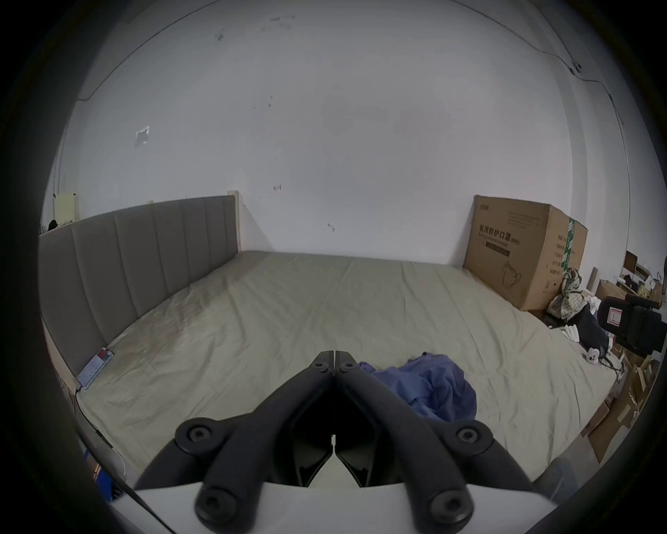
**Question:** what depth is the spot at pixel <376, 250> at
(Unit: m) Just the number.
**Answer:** 1.180

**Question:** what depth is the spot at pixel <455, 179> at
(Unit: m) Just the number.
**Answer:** 0.995

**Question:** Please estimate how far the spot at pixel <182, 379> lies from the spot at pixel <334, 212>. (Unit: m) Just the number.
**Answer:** 1.043

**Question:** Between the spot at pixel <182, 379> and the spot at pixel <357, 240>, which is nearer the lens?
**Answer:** spot at pixel <182, 379>

